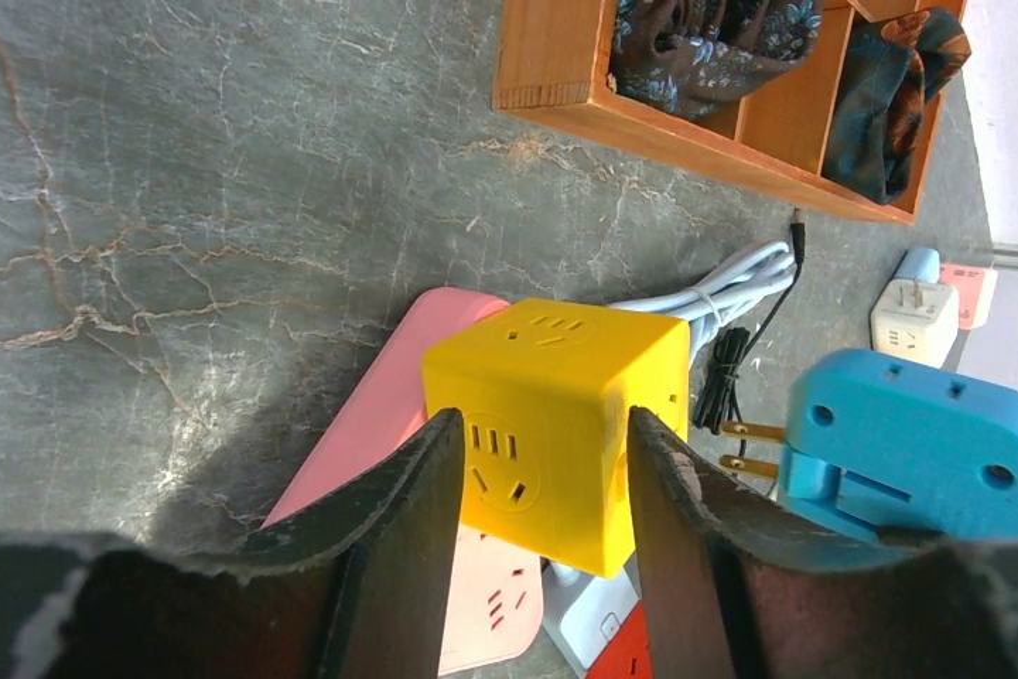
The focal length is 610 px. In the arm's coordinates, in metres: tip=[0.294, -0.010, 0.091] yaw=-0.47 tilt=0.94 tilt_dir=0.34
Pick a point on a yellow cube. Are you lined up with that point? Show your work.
Yellow cube: at (543, 374)
Where the gripper would land if it went straight down: (519, 408)
Offset right in the image ≈ 0.006 m
Offset up in the image ≈ 0.009 m
Image right, in the arm's axes = (cos(yaw), sin(yaw)) = (cos(-0.47), sin(-0.47)) = (0.892, -0.453)
Image up, in the arm's axes = (-sin(yaw), cos(yaw)) = (0.453, 0.892)
Move = offset right × image right + offset up × image up = 0.006 × (0.892, -0.453) + 0.009 × (0.453, 0.892) = (0.009, 0.005) m
New position = tip + move = (0.294, -0.010) + (0.009, 0.005) = (0.303, -0.005) m
Distance to move = √(0.009² + 0.005²) = 0.010 m
Lined up (within 0.02 m)? 0.010 < 0.02, so yes
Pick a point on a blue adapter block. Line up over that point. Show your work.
Blue adapter block: at (922, 449)
Where the gripper would land if it went straight down: (519, 408)
Offset right in the image ≈ 0.047 m
Offset up in the image ≈ -0.001 m
Image right, in the arm's axes = (cos(yaw), sin(yaw)) = (cos(-0.47), sin(-0.47)) = (0.892, -0.453)
Image up, in the arm's axes = (-sin(yaw), cos(yaw)) = (0.453, 0.892)
Move = offset right × image right + offset up × image up = 0.047 × (0.892, -0.453) + (-0.001) × (0.453, 0.892) = (0.041, -0.022) m
New position = tip + move = (0.294, -0.010) + (0.041, -0.022) = (0.335, -0.032) m
Distance to move = √(0.041² + (-0.022)²) = 0.047 m
Lined up already (within 0.02 m)? 0.047 ≥ 0.02, so no
